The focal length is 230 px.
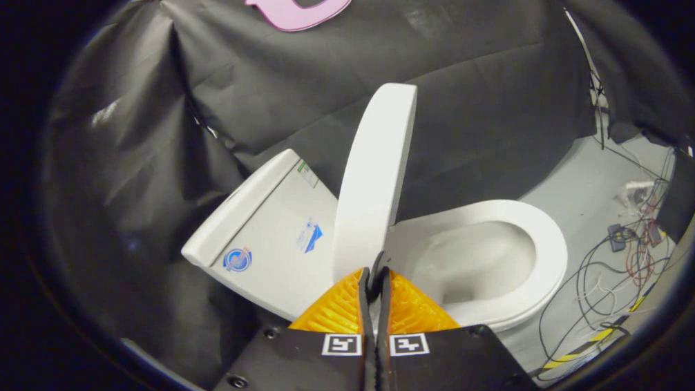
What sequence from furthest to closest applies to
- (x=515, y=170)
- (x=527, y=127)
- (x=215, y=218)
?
(x=515, y=170) → (x=527, y=127) → (x=215, y=218)

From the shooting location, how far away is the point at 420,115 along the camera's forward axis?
579mm

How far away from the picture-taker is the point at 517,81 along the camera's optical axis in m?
0.478

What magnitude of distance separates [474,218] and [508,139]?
0.429 m

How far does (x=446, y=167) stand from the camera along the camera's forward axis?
25.98 inches

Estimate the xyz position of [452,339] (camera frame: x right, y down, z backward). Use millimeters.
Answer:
(35, 62, -60)

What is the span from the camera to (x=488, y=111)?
550mm

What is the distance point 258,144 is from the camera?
25.07 inches

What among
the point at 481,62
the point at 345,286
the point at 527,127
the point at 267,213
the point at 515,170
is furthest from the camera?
the point at 515,170

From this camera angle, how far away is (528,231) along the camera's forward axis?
29.6 centimetres

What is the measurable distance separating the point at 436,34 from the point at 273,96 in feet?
1.674

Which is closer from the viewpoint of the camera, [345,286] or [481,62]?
[345,286]

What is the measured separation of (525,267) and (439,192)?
0.449m

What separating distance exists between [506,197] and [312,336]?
2.944 feet

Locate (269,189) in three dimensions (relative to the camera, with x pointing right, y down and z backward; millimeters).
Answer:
(-140, -11, -390)

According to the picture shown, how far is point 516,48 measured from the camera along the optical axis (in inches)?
15.99

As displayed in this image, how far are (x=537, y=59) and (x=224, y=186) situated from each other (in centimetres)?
108.3

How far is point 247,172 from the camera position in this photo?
639 mm

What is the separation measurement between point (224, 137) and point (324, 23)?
481 millimetres

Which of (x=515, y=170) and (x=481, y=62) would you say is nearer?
(x=481, y=62)

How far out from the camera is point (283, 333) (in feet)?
0.230

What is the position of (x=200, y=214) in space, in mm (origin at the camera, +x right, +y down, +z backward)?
(-352, 55, -455)
